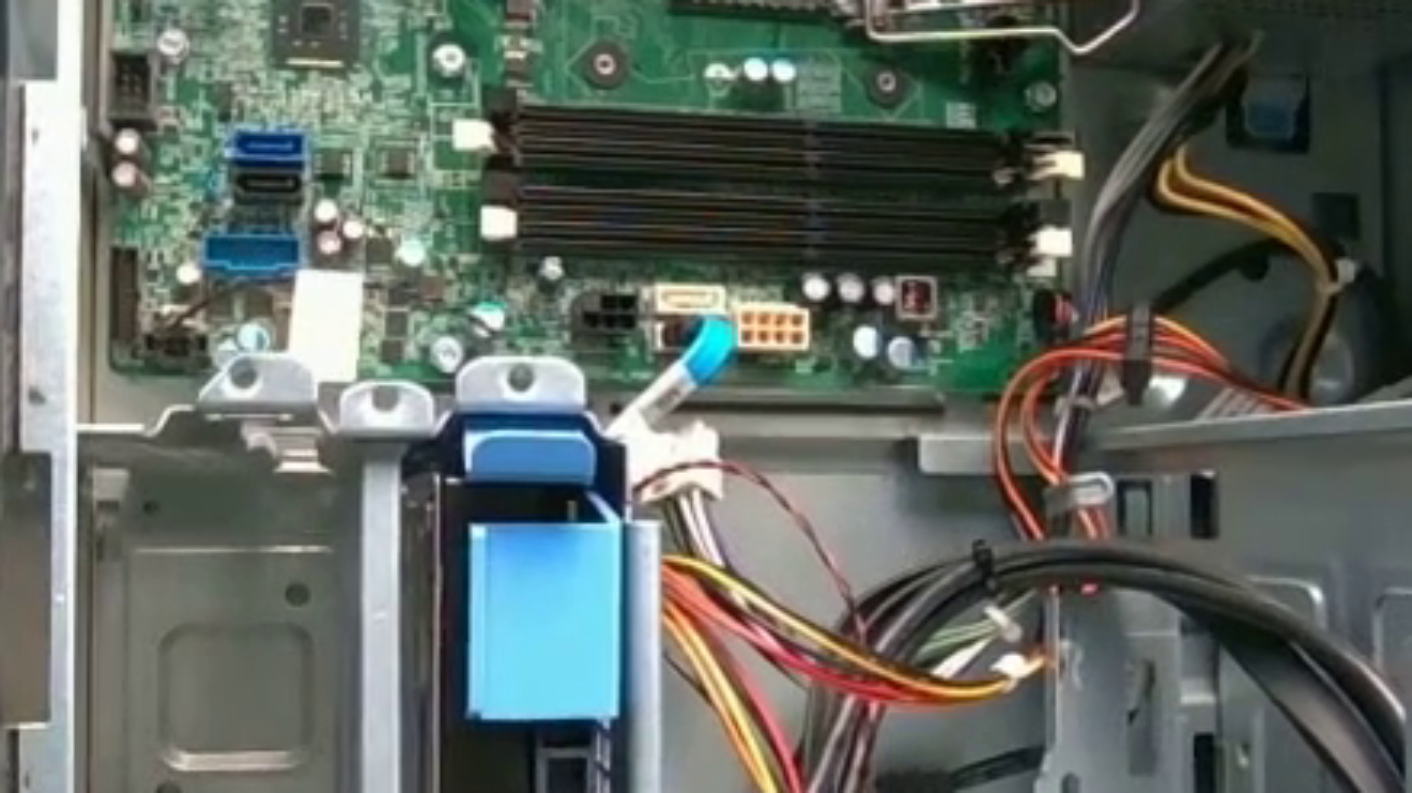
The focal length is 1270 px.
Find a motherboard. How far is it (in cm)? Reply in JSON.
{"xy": [492, 65], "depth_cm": 31.1}
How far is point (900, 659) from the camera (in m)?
0.29
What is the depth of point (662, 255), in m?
0.31
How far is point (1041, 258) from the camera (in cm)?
31.7
